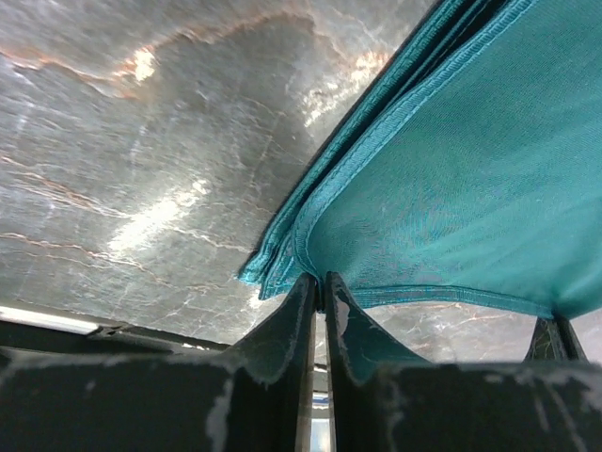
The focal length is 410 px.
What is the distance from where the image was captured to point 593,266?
0.234 metres

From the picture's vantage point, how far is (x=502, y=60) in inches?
4.06

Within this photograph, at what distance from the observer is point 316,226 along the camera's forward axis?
146 mm

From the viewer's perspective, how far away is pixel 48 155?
103mm

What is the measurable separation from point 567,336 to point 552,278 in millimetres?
45

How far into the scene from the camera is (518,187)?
0.151 meters

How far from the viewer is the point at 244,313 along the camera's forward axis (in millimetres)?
200

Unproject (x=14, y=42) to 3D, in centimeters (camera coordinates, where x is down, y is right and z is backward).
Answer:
(-3.5, -5.4, -8.0)

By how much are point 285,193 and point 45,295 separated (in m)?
0.098

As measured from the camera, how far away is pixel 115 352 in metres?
0.197

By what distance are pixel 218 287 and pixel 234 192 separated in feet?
0.204

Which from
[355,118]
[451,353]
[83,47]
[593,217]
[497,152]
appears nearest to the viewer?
[83,47]

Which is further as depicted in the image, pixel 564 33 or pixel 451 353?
pixel 451 353

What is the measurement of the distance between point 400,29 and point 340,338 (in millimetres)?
70

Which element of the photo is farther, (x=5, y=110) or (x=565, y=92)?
(x=565, y=92)

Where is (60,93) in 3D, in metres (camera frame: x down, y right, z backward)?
(-0.028, -0.051, -0.090)

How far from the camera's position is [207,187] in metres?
0.122

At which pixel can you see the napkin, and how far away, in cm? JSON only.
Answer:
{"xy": [521, 160], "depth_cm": 13.8}
